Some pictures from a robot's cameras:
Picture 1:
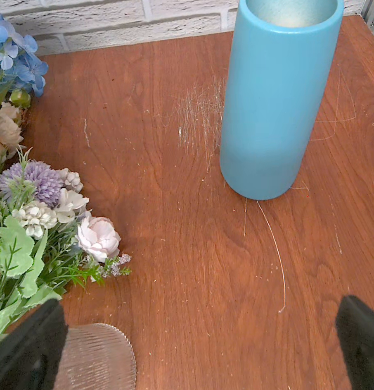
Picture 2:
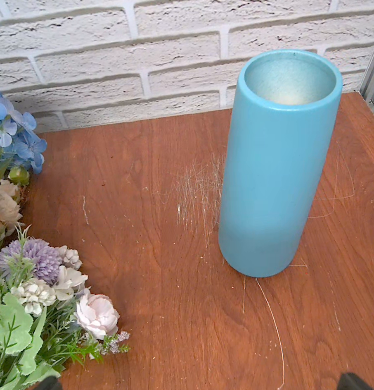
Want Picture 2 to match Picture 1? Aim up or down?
down
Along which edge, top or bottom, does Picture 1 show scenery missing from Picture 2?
bottom
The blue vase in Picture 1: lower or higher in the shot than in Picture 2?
higher
